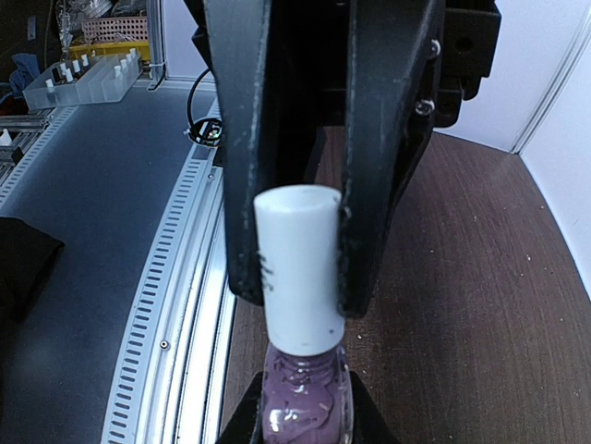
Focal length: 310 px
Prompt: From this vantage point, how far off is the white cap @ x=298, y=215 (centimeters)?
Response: ~4.9 centimeters

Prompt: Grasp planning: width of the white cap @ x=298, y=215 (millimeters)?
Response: ~13 millimeters

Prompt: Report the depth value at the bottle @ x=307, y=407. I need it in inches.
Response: ~2.4 inches

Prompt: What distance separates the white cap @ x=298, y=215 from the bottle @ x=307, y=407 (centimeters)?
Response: ~4.3 centimeters

